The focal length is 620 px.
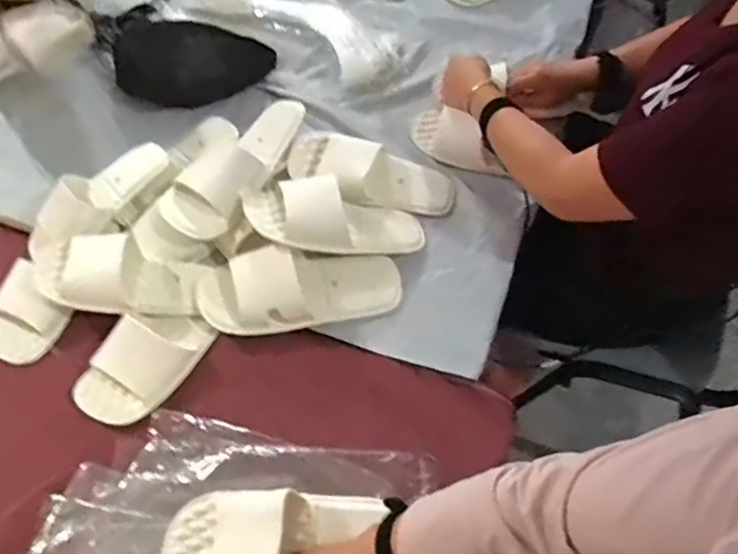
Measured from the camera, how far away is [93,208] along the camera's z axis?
82.3 centimetres

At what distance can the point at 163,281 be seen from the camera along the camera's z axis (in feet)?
2.65

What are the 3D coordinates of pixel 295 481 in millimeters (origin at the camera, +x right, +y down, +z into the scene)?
(-86, 239, 726)

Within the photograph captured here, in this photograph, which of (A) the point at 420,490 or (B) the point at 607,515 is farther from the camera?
(A) the point at 420,490

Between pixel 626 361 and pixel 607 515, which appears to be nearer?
pixel 607 515

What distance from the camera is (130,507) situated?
69.2cm

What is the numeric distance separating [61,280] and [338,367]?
36.1 centimetres

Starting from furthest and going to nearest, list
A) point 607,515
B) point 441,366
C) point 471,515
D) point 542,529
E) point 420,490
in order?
point 441,366, point 420,490, point 471,515, point 542,529, point 607,515

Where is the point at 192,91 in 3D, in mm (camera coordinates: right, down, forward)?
(-289, -303, 1015)

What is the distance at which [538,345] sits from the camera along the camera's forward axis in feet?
3.38

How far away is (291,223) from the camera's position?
0.80 meters

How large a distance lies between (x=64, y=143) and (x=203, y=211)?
30.6cm

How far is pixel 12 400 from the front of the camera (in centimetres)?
75.4

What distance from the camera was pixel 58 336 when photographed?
0.79m

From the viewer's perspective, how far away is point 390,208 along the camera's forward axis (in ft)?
2.98

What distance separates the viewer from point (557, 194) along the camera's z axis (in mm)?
772

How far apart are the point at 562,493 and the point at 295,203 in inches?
20.19

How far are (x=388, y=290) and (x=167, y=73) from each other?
52.3 cm

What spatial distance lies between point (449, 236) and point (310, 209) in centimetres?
20.7

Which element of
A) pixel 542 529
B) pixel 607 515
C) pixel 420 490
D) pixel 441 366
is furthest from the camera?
pixel 441 366

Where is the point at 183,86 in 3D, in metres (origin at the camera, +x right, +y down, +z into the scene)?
(-0.303, -0.310, 1.011)

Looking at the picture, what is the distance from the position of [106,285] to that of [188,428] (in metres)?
0.21
